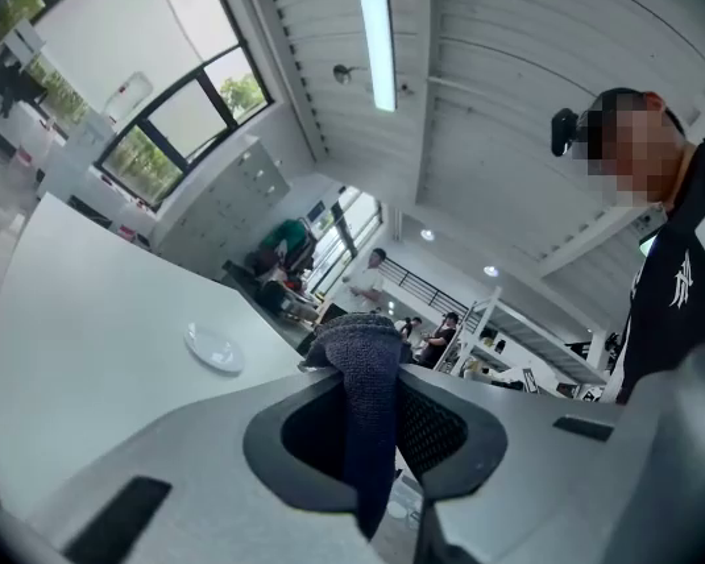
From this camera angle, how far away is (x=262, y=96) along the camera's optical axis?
2179mm

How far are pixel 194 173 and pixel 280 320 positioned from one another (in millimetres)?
2522

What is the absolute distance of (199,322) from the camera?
46.5cm

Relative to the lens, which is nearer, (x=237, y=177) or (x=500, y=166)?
(x=500, y=166)

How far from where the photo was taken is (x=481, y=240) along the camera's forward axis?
245.7cm

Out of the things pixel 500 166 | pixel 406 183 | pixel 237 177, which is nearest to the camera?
pixel 500 166

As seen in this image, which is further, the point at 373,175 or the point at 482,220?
the point at 373,175

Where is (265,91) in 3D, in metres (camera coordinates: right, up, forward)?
(-1.366, 2.808, 2.123)

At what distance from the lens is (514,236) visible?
2.19 metres

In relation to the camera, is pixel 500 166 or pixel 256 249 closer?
pixel 500 166

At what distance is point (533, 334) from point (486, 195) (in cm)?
169.8

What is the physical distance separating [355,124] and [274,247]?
2449mm

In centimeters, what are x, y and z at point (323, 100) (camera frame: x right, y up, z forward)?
(-46.4, 260.5, 222.9)

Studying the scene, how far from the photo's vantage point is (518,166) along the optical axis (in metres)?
1.41

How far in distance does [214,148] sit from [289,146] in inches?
46.61

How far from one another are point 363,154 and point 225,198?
2.15 metres

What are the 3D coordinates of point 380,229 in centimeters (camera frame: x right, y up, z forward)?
(101.0, 190.8, 708.7)

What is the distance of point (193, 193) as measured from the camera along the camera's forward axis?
6.136ft

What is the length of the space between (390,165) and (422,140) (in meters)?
1.01

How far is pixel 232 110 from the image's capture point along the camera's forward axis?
2026 mm

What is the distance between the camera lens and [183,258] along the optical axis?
2.06m

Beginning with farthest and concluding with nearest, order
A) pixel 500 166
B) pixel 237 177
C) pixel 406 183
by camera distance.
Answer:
pixel 406 183 → pixel 237 177 → pixel 500 166

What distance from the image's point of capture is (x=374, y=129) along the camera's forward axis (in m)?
2.24
